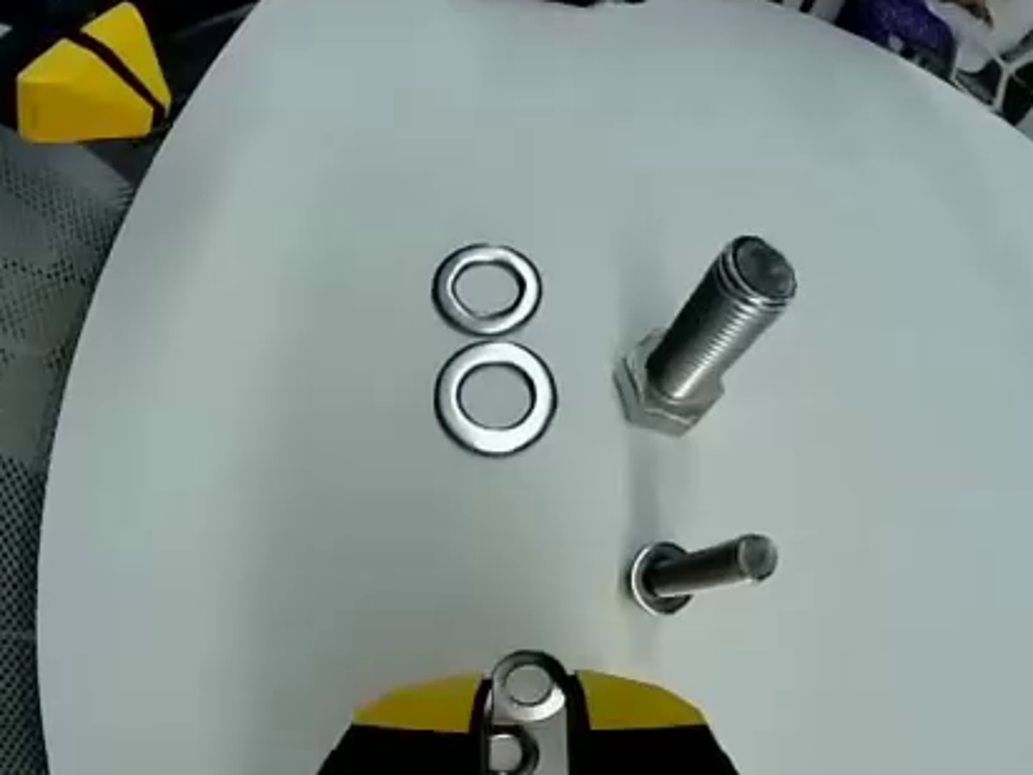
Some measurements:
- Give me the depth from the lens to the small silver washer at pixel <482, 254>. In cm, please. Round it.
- 17 cm.
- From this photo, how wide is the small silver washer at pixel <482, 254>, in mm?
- 35 mm.
